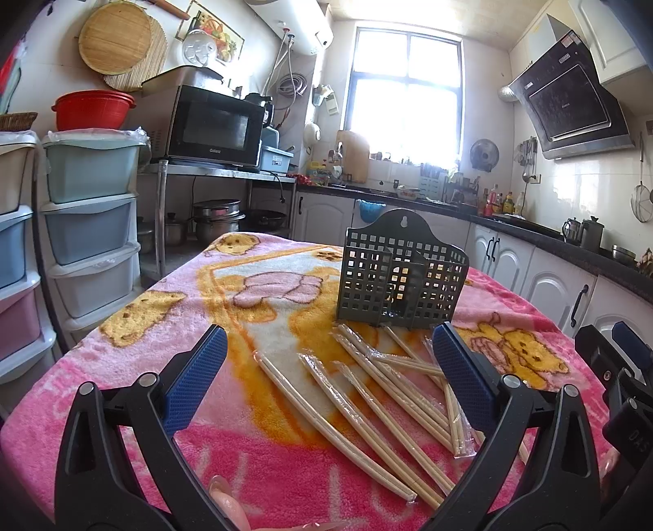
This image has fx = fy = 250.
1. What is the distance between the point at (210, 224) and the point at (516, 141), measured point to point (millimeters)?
Estimated: 2537 millimeters.
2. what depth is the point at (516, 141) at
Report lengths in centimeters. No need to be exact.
164 centimeters, roughly.
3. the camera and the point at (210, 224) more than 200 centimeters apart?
no
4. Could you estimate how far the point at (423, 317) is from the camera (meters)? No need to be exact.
About 0.34 meters.
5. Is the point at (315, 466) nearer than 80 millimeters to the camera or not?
no
